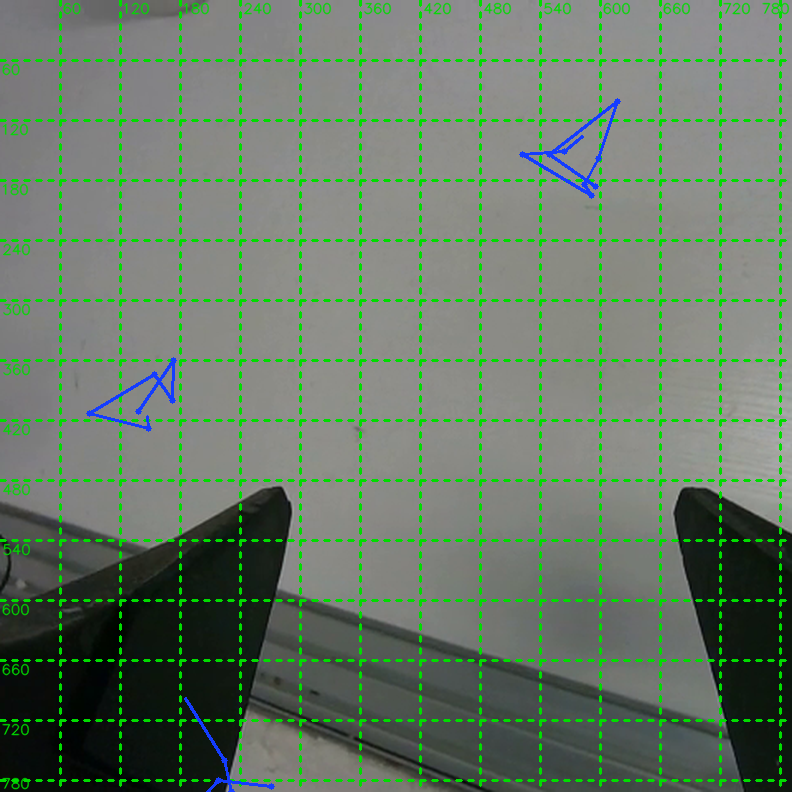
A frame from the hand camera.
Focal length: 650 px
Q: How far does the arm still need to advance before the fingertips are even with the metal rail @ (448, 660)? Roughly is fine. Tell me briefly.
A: Something like 0.06 meters.
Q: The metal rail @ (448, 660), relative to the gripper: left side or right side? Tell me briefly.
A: My answer: left.
